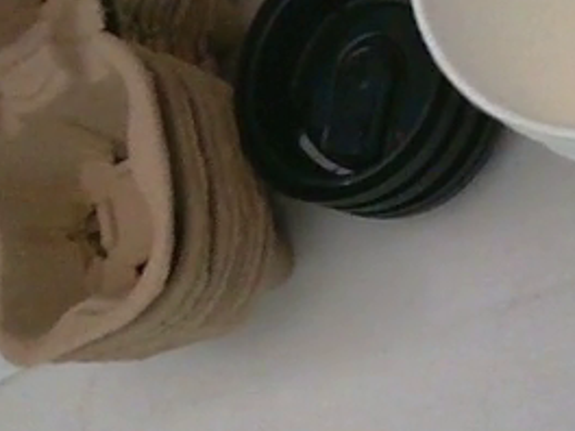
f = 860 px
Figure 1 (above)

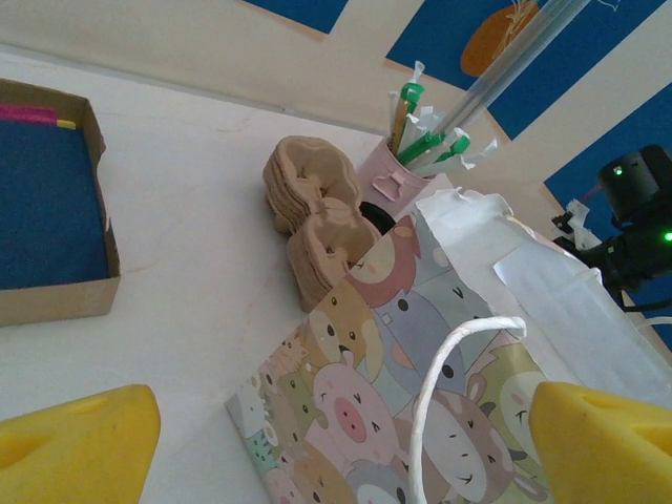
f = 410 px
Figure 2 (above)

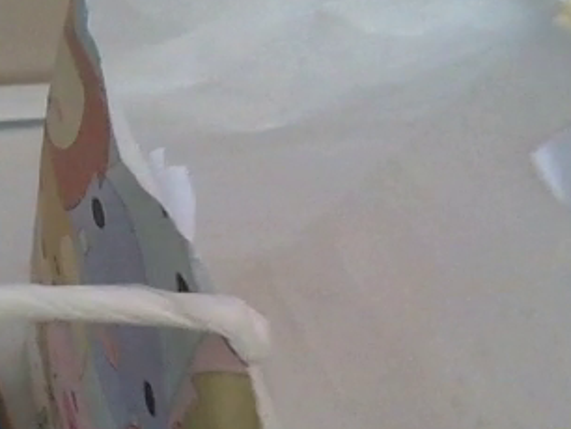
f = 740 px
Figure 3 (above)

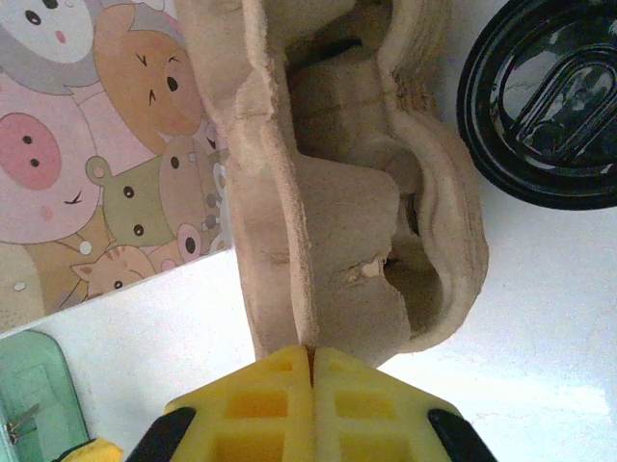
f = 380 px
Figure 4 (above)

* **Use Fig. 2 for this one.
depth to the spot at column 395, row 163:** 53.8 centimetres
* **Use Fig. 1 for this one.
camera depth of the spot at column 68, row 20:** 31.6 centimetres
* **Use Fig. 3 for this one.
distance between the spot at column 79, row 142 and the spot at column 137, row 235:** 3.1 centimetres
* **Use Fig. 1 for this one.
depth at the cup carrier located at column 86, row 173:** 34.4 centimetres
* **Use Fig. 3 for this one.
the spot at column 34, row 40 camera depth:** 38.7 centimetres
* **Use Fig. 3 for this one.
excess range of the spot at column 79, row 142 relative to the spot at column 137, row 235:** 2.1 centimetres
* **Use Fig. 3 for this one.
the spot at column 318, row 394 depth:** 38.5 centimetres
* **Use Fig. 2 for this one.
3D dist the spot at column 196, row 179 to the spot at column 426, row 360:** 38.7 centimetres
